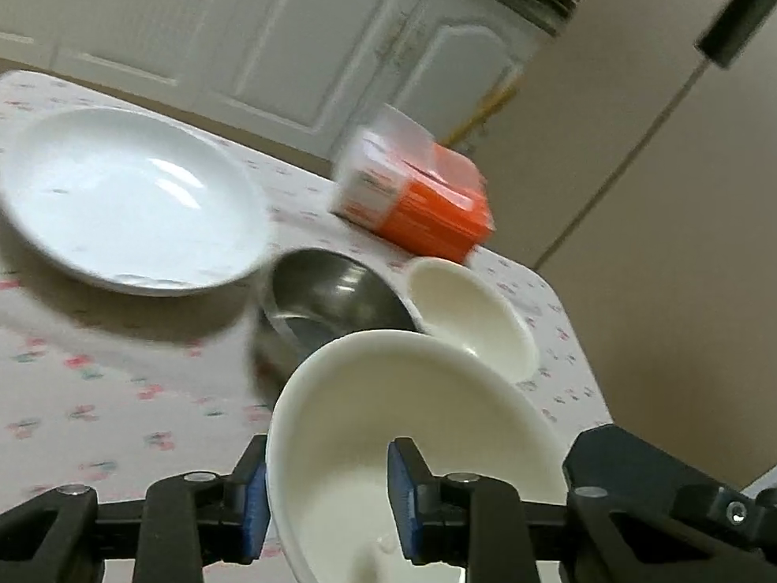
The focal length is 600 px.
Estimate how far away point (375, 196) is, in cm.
45.9
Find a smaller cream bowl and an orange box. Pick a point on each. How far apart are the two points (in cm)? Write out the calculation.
Smaller cream bowl: pixel (473, 312), depth ≈ 43.0 cm
Orange box: pixel (414, 189), depth ≈ 45.5 cm
Gap across the image ≈ 10.3 cm
Depth gap = 45.5 − 43.0 = 2.5 cm
Straight-line distance = √(gap across the image² + depth gap²) = √(10.3² + 2.5²) = 10.6 cm
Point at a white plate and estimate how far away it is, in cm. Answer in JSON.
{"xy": [130, 197], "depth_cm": 34.2}
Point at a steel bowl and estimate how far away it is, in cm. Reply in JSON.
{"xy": [331, 304], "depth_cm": 35.3}
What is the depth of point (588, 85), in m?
0.892
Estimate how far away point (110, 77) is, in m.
1.245
